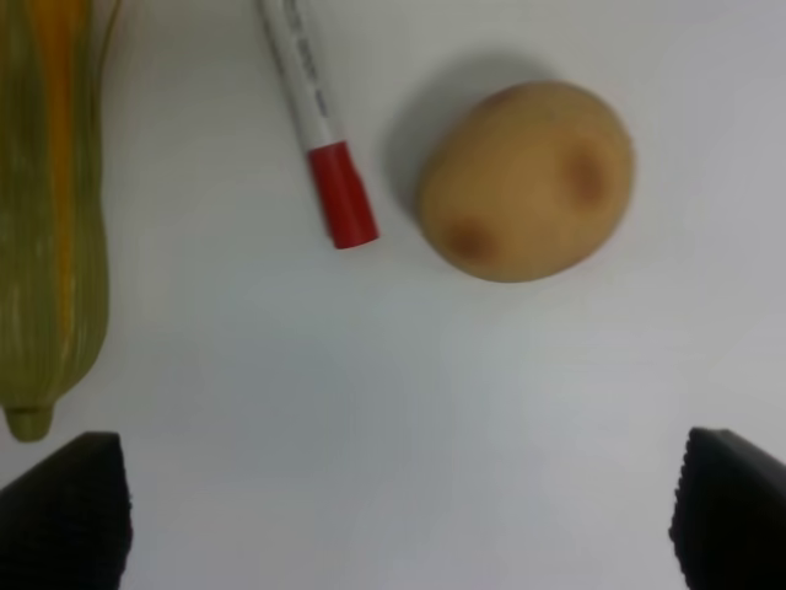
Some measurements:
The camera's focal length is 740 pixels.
[request] If the end effector wanted to touch the marker @ <339, 184>, how should it shift along each of its own axes, in meters?
[reply] left 0.023, up 0.010, forward 0.164
